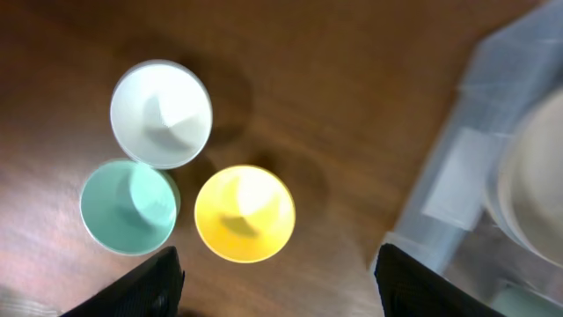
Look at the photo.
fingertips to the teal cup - 36.4 cm.
